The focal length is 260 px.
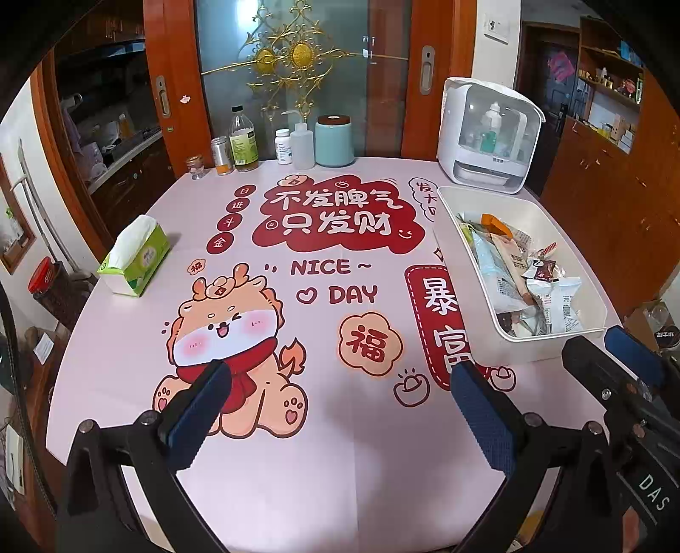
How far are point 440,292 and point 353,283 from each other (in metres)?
0.134

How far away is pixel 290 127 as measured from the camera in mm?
675

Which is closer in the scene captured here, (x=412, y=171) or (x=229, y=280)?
(x=229, y=280)

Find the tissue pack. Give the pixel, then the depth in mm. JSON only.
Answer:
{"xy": [136, 259], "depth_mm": 352}

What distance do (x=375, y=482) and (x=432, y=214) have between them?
497mm

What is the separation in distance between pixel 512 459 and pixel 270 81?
2.817 ft

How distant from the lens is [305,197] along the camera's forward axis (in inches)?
21.93

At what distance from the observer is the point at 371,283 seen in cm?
39.1

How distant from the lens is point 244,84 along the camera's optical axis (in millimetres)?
556

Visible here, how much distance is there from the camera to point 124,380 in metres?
0.270

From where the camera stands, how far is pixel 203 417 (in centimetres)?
7.9

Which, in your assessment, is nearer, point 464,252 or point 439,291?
point 464,252

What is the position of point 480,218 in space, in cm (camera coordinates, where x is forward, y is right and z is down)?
(46.1, 28.8, -14.2)

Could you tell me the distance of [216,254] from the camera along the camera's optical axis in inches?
17.23

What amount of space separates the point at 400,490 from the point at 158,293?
0.460 metres

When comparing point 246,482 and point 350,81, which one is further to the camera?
point 350,81

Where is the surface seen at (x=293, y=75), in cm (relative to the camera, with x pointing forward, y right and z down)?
(55.0, -12.6, -59.9)

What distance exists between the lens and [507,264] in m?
0.333
